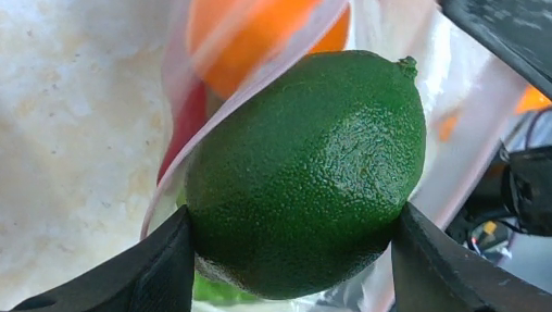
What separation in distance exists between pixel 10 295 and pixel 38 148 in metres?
0.095

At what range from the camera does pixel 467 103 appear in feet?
0.506

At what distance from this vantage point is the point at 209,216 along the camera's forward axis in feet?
0.412

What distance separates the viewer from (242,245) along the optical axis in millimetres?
122

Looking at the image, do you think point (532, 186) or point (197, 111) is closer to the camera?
point (197, 111)

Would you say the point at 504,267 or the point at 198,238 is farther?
the point at 504,267

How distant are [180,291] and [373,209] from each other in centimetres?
5.3

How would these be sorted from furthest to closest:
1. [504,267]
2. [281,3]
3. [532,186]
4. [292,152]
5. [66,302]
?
[504,267] → [532,186] → [281,3] → [292,152] → [66,302]

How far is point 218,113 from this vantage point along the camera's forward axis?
133 mm

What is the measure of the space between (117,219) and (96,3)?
159 millimetres

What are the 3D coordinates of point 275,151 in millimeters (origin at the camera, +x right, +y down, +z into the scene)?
(0, -1, 119)

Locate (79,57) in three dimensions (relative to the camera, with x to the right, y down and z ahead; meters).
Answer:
(-0.139, -0.071, 0.340)

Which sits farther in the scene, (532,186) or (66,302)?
(532,186)

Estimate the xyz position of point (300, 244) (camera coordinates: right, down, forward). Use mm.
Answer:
(6, 22, 120)

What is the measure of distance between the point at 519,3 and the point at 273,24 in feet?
0.288

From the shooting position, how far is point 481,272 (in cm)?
8.8

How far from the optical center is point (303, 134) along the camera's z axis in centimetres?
11.9

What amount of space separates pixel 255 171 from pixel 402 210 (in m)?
0.044

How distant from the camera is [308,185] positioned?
0.117 meters

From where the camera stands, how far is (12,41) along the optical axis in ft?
1.044

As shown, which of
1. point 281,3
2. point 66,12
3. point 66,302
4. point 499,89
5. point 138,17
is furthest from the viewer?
point 138,17

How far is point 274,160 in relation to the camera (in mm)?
118

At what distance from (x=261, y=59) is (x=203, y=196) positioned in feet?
0.247
